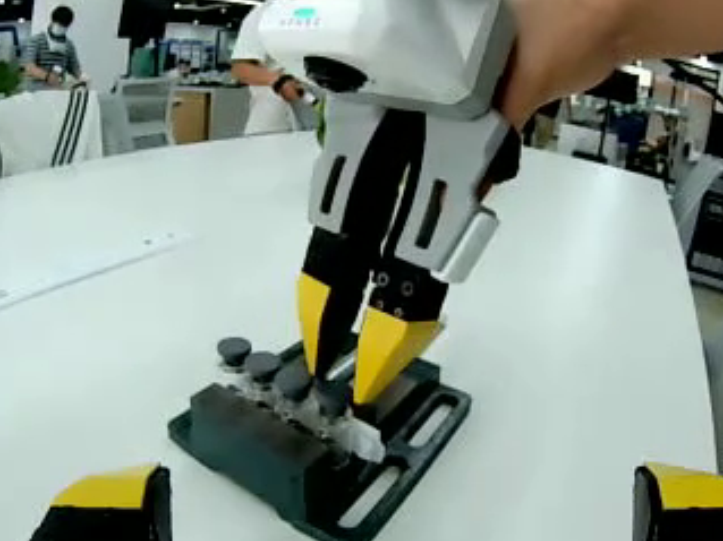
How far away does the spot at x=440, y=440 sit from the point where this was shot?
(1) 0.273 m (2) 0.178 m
(1) 0.273 m

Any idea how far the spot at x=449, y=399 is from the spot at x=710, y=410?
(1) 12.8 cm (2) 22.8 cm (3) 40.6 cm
(2) 22.8 cm

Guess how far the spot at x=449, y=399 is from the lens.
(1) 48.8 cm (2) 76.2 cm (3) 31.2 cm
(3) 31.2 cm

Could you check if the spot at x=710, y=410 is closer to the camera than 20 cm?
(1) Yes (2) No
(2) No

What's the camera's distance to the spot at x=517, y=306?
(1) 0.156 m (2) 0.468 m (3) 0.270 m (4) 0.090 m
(2) 0.468 m

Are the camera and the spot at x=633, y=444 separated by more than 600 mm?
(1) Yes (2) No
(2) No

